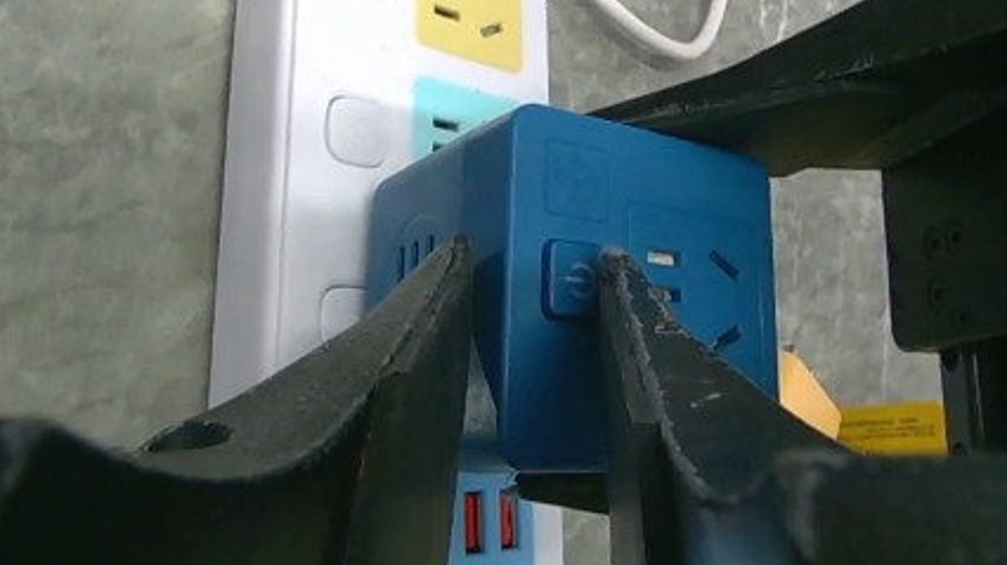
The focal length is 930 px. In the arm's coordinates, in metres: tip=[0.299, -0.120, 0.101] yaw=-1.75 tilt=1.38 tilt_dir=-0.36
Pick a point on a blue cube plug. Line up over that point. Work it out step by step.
Blue cube plug: at (547, 187)
Going straight down, the gripper lands at: (536, 269)
Offset right in the image ≈ -0.002 m
Offset up in the image ≈ 0.012 m
Image right, in the arm's axes = (cos(yaw), sin(yaw)) = (cos(-1.75), sin(-1.75)) = (-0.178, -0.984)
Image up, in the arm's axes = (-sin(yaw), cos(yaw)) = (0.984, -0.178)
Move = offset right · image right + offset up · image up = -0.002 · (-0.178, -0.984) + 0.012 · (0.984, -0.178) = (0.012, 0.000) m
New position = tip + move = (0.299, -0.120) + (0.012, 0.000) = (0.311, -0.120) m
Distance to move = √(0.012² + 0.000²) = 0.012 m
Already lined up (within 0.02 m)? 0.012 < 0.02, so yes
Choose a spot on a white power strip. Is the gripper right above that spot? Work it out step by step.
White power strip: at (391, 1)
Going straight down, the gripper lands at: (536, 269)
Offset right in the image ≈ 0.001 m
Offset up in the image ≈ 0.077 m
Image right, in the arm's axes = (cos(yaw), sin(yaw)) = (cos(-1.75), sin(-1.75)) = (-0.178, -0.984)
Image up, in the arm's axes = (-sin(yaw), cos(yaw)) = (0.984, -0.178)
Move = offset right · image right + offset up · image up = 0.001 · (-0.178, -0.984) + 0.077 · (0.984, -0.178) = (0.076, -0.015) m
New position = tip + move = (0.299, -0.120) + (0.076, -0.015) = (0.375, -0.135) m
Distance to move = √(0.076² + (-0.015)²) = 0.077 m
Lined up (within 0.02 m)? 0.077 ≥ 0.02, so no
